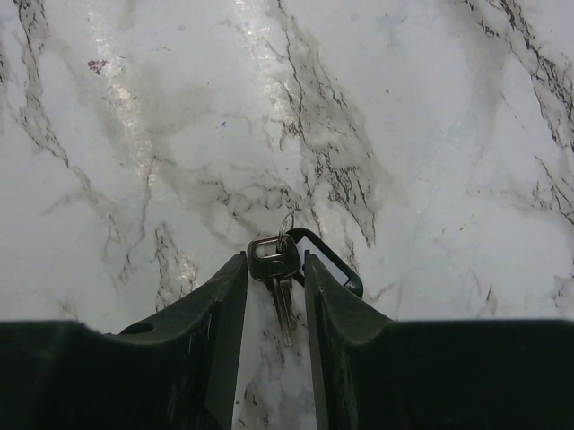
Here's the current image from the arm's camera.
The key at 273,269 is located 1.6 centimeters from the end effector's fingertips.
